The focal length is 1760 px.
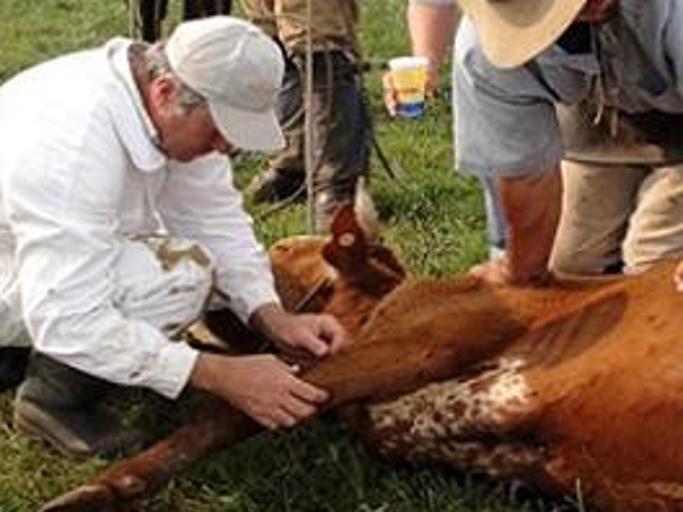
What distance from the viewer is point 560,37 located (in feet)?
12.7

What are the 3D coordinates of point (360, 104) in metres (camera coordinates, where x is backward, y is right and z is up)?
(-6.32, 0.07, 0.54)

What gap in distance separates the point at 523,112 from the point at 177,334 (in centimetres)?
102

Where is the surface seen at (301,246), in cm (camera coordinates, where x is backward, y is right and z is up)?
(-498, -11, 3)

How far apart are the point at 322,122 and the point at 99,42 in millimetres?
3608

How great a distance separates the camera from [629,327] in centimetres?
392

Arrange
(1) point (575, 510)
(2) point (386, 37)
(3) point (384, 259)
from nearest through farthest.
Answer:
(1) point (575, 510)
(3) point (384, 259)
(2) point (386, 37)

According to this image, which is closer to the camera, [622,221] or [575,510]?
[575,510]

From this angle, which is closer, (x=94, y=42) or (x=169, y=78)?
(x=169, y=78)

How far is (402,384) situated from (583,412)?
0.51 metres

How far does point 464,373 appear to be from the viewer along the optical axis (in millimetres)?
4093

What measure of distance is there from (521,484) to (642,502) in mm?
352

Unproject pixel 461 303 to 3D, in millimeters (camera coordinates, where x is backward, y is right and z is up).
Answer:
(-4261, 292, -116)

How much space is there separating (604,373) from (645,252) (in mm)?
1094

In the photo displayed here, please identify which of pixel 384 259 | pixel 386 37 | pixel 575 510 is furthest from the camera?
pixel 386 37

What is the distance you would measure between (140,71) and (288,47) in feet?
7.27

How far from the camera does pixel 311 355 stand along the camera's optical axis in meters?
4.28

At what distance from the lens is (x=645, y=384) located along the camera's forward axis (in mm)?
3707

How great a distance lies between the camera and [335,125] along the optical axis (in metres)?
6.21

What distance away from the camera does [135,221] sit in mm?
4364

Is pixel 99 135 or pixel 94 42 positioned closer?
pixel 99 135

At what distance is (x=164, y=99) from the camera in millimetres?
4023

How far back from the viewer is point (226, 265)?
453 centimetres
